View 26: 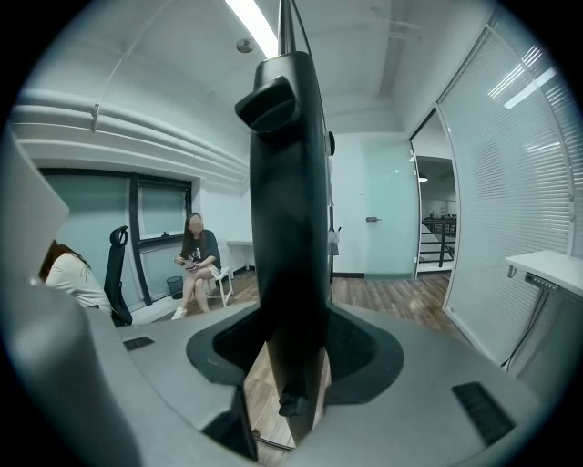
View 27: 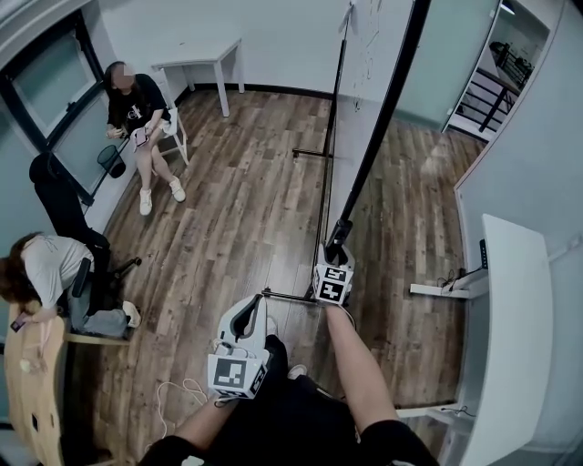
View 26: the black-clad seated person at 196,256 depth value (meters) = 1.48
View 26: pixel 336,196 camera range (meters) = 2.26
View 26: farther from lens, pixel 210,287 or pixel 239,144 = pixel 239,144
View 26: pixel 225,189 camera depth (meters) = 2.49
